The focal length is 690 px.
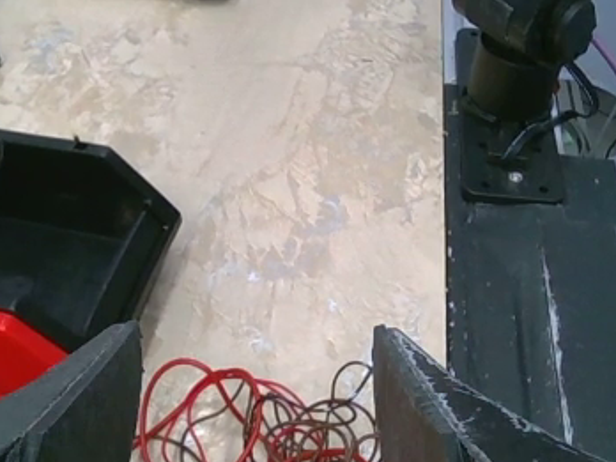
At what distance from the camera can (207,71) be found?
0.58 meters

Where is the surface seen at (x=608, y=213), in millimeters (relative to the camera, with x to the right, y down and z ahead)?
(206, -12, 476)

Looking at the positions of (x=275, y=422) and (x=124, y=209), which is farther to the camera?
(x=124, y=209)

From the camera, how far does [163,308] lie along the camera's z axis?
426 mm

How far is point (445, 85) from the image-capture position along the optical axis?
57.1cm

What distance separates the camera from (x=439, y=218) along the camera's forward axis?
479 mm

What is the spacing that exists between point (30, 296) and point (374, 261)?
0.22 metres

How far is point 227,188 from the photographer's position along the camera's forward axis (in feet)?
1.62

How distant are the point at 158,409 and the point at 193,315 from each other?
0.209 ft

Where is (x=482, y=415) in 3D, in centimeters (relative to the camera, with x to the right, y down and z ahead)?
(2.4, 2.5, 9.5)

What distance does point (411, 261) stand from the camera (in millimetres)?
455

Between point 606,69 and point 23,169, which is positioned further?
point 606,69

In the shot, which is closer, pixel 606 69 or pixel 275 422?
pixel 275 422

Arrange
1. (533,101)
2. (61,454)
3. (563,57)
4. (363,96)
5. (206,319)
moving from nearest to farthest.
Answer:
(61,454) < (206,319) < (563,57) < (533,101) < (363,96)

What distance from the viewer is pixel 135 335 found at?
13.9cm

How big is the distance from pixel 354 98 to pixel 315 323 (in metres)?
0.22

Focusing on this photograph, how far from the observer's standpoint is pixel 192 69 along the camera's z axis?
0.58 m

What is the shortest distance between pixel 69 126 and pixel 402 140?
0.845 feet

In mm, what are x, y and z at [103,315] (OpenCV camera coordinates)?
(-112, 46, 375)

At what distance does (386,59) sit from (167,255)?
0.28 m

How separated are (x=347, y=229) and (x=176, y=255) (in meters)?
0.12

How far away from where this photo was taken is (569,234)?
464 millimetres

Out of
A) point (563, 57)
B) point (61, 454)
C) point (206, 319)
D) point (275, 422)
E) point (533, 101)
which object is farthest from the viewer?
point (533, 101)
